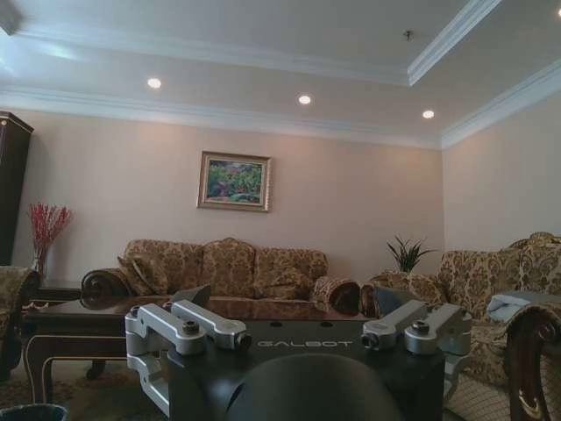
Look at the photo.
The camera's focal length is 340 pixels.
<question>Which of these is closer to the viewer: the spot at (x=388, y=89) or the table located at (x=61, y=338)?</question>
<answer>The table located at (x=61, y=338).</answer>
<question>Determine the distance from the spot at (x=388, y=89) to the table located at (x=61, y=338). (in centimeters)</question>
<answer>331.8 centimeters.</answer>
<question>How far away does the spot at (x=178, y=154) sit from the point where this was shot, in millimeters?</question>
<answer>3870 millimeters.</answer>
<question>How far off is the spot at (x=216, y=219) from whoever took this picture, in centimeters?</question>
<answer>382.7 centimeters.</answer>
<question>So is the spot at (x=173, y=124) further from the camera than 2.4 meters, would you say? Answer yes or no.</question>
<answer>Yes.</answer>
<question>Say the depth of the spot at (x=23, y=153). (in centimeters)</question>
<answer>350.6 centimeters.</answer>
